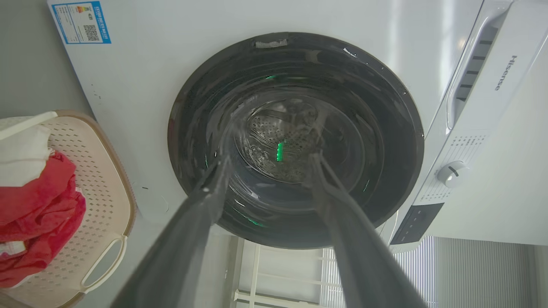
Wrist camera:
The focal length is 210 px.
(1) What's the as-the-crow-flies distance from the point at (x=82, y=195) to the point at (x=477, y=50)?
a. 60.5 in
b. 15.7 in
c. 30.8 in
d. 118.8 in
Solution: c.
(2) Checking: how far is the basket near (x=94, y=170) from my camera right now?
a. 16.6 in
b. 30.0 in
Solution: a.
(3) What's farther from the viewpoint: the point at (x=150, y=115) or the point at (x=64, y=132)?
a. the point at (x=64, y=132)
b. the point at (x=150, y=115)
Solution: b.
(4) What's the 3D distance the point at (x=64, y=132) to the point at (x=249, y=137)?
a. 24.1 in
b. 13.7 in
Solution: b.
(5) Who is nearer to the camera, the point at (x=477, y=50) or the point at (x=82, y=195)?
a. the point at (x=477, y=50)
b. the point at (x=82, y=195)
Solution: a.
(6) what is distance of the point at (x=249, y=137) to the camera
a. 9.6 in
b. 39.7 in
c. 19.6 in
Solution: c.
(7) What distance is the point at (x=150, y=105) from the camera at?
a. 24.8 in
b. 17.6 in
c. 34.8 in
Solution: b.
